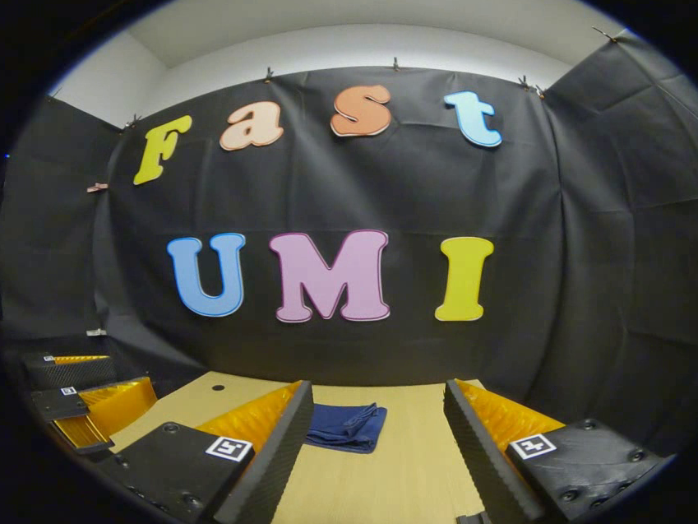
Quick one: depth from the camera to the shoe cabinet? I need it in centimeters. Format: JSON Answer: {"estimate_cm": null}
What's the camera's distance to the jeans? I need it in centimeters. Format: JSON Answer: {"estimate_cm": 56.3}
